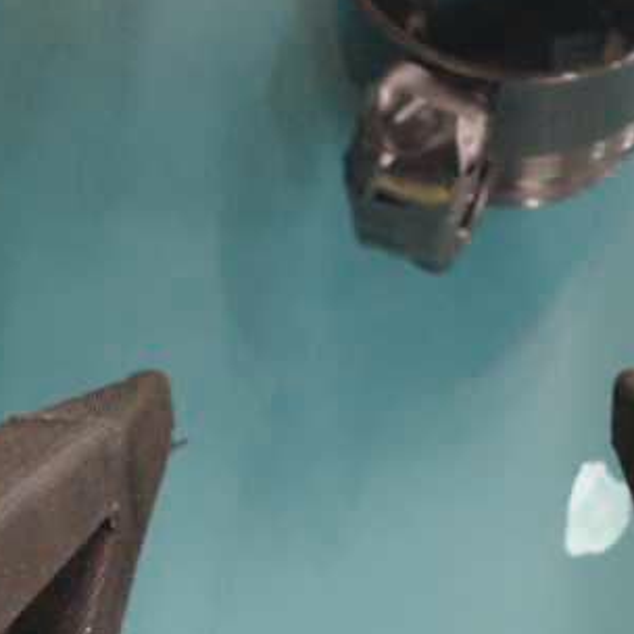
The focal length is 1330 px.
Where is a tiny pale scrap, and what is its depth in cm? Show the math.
Position in the image: (597, 511)
Edge pixels: (599, 459), (599, 555)
Span in pixels = 555 - 459 = 96 px
Real span ~ 1.9 cm
Distance from the camera = focal length * real span / span in pixels = 1330 * 1.9 / 96 = 26.3 cm
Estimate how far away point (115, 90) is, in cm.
29.1
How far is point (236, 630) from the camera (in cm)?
25.6
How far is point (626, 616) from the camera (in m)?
0.254
